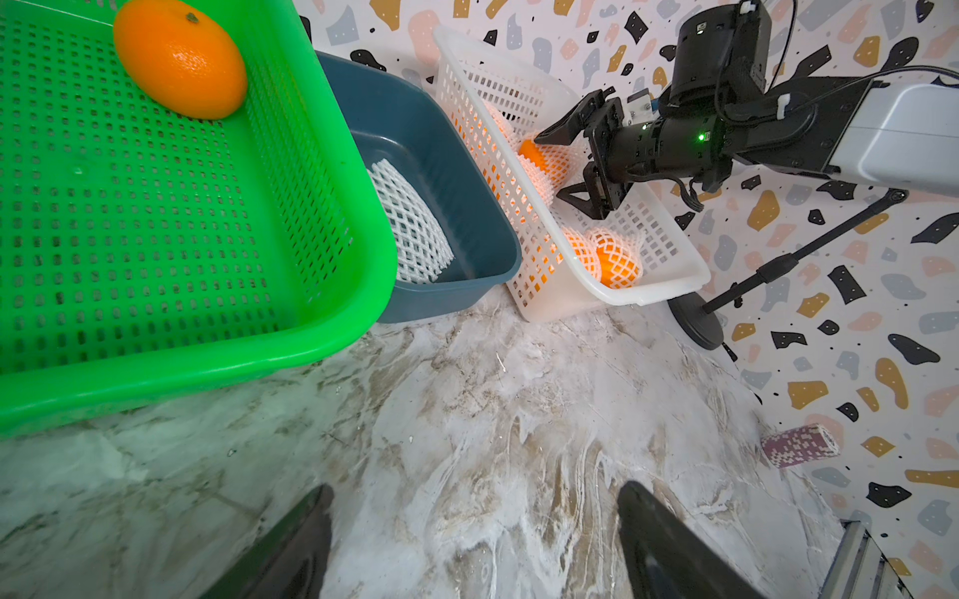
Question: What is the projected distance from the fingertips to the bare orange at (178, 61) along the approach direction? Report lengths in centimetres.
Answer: 21.7 centimetres.

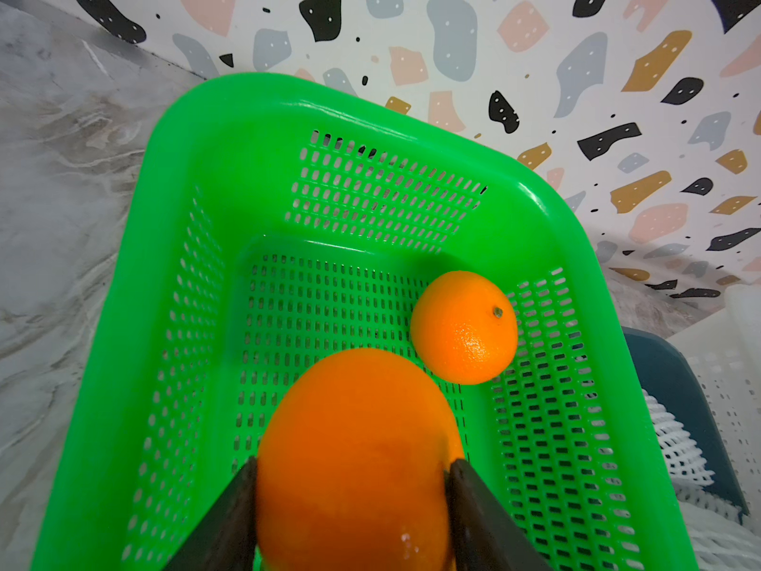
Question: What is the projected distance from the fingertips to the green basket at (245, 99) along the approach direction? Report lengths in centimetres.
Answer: 11.0 centimetres.

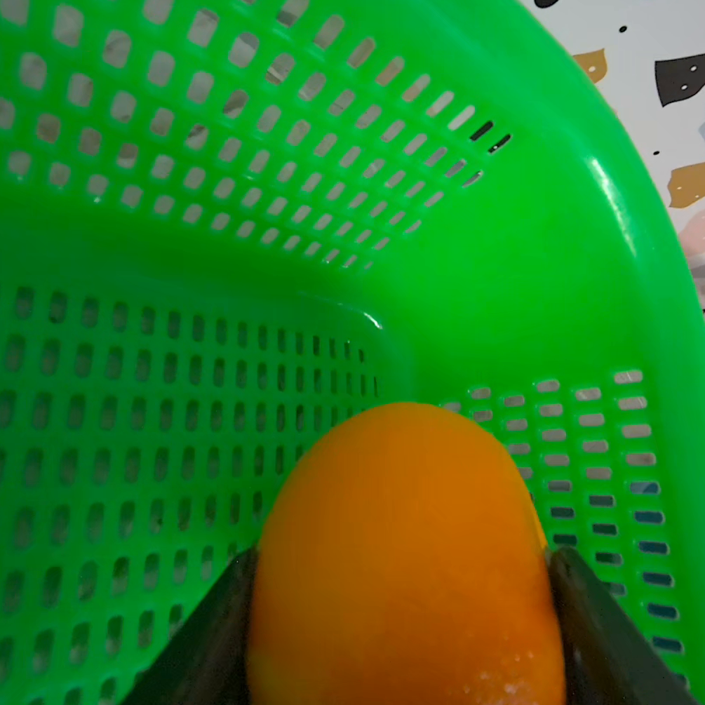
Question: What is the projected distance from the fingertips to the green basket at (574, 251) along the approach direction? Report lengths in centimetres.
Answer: 5.4 centimetres.

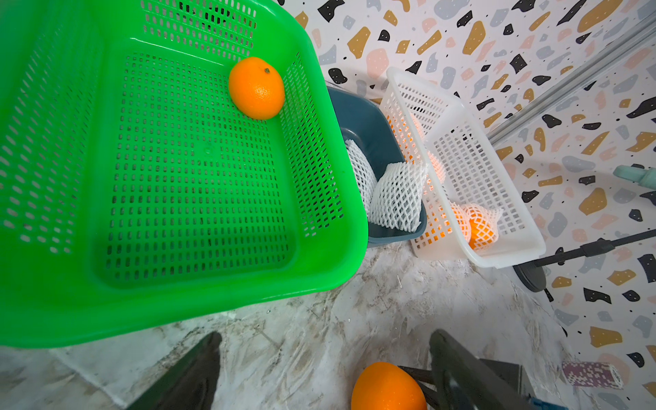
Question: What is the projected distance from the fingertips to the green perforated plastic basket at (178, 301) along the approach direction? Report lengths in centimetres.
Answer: 4.1 centimetres.

